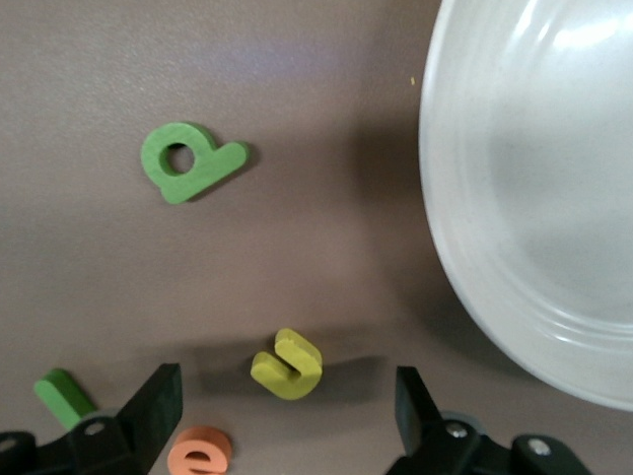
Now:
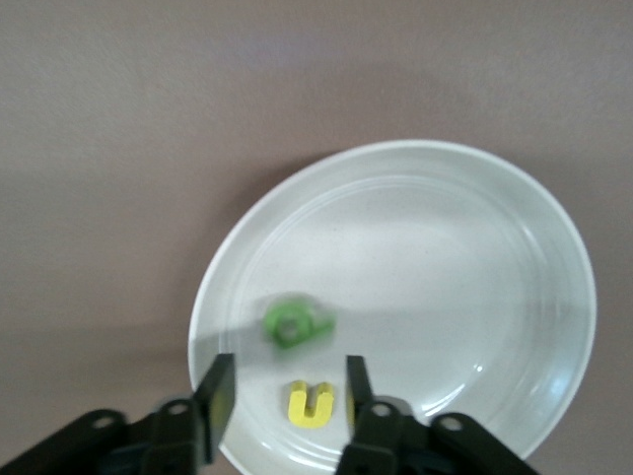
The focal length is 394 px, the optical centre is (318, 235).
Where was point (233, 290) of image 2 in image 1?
[464, 58]
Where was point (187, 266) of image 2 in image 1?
[375, 49]
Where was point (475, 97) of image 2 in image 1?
out of view
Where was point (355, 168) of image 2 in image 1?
out of view
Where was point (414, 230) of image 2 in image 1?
out of view
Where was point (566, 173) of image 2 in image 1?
out of view
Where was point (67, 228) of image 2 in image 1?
[198, 11]
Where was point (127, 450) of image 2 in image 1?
on the gripper
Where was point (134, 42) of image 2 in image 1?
out of view
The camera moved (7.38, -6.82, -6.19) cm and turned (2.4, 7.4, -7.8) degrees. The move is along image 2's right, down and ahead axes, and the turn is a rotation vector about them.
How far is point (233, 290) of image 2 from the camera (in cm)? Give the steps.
Match in image 1: (464, 58)
Lens distortion: small
Corrected for the turn = (464, 58) rotated by (-2.4, -7.4, 7.8) degrees = (427, 101)
Parallax in x = 427 - 233 = 194 px
Pixels from centre = 427 - 318 = 109 px
Depth = (focal length * move right - pixels from centre * move ahead) / parallax = (394 * 7.38 - 109 * (-6.19)) / 194 = (2907.72 - (-674.71)) / 194 = 3582.43 / 194 = 18.5 cm
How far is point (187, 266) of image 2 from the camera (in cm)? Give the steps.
Match in image 1: (375, 49)
Lens distortion: small
Corrected for the turn = (375, 49) rotated by (-2.4, -7.4, 7.8) degrees = (346, 77)
Parallax in y = 77 - 266 = -189 px
Pixels from centre = 77 - 235 = -158 px
Depth = (focal length * move down - pixels from centre * move ahead) / parallax = (394 * (-6.82) - (-158) * (-6.19)) / (-189) = (-2687.08 - 978.02) / (-189) = -3665.1 / (-189) = 19.4 cm
